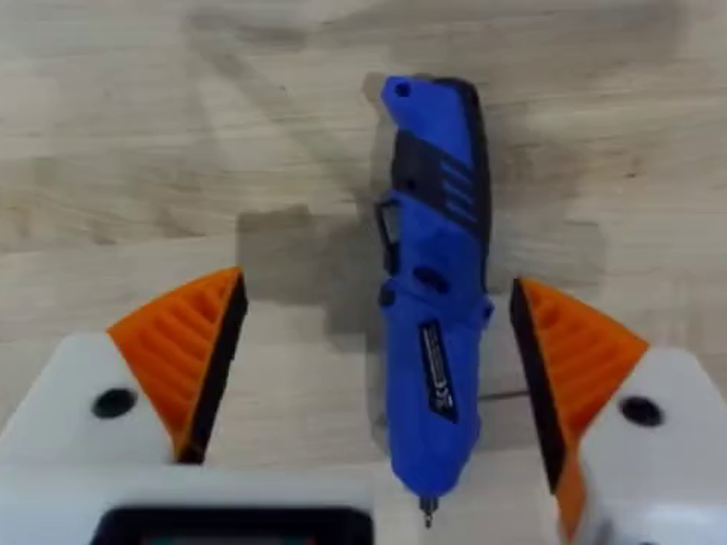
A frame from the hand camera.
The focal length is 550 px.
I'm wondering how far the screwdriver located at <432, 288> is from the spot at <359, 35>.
12.9 cm
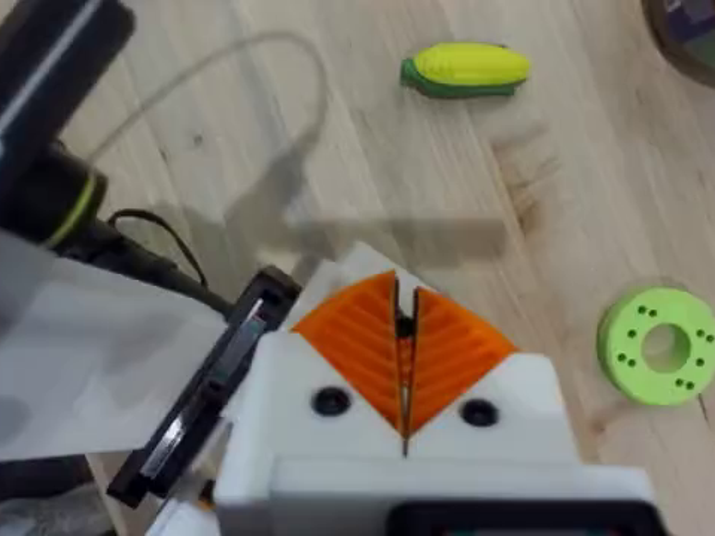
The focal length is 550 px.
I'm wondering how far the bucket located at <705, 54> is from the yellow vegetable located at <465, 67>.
16.7 cm
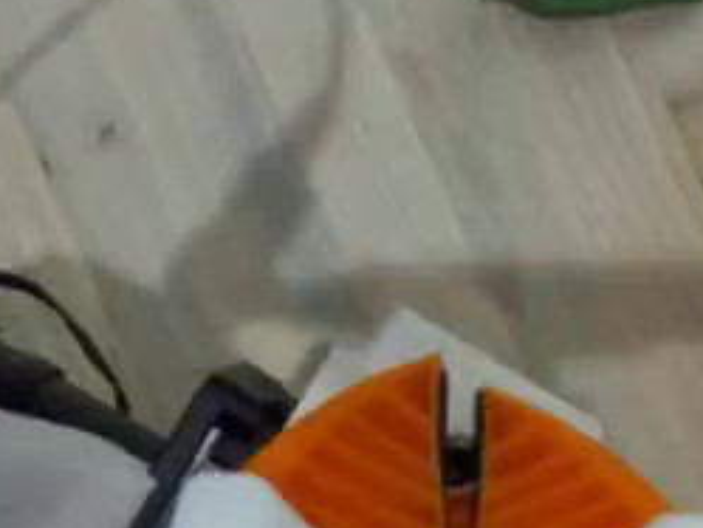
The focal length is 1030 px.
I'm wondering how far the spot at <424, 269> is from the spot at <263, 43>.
10.6 cm
